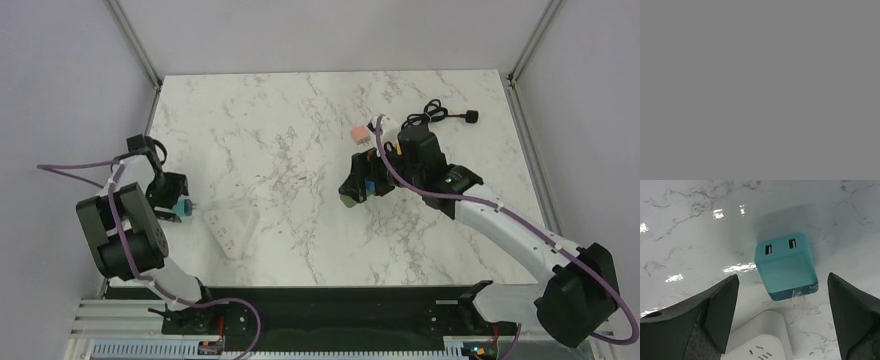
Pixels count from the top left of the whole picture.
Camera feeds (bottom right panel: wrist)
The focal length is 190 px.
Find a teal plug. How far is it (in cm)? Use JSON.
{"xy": [786, 266], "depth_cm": 13.2}
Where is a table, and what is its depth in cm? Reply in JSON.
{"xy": [859, 197], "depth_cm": 13.1}
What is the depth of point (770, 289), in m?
0.14
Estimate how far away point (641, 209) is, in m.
0.13
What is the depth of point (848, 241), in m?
0.15
